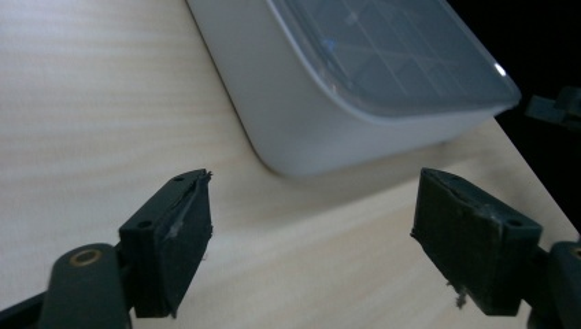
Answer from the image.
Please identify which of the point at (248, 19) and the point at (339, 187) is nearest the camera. point at (248, 19)
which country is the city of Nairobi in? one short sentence Nairobi is in Kenya.
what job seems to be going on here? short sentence It looks like the gripper is lining up to handle the grey container.
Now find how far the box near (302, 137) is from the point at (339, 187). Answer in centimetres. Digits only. 7.5
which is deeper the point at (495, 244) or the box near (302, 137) box near (302, 137)
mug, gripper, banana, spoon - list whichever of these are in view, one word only Gripper
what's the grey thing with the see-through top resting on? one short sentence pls It's resting on a light wood-grain surface.
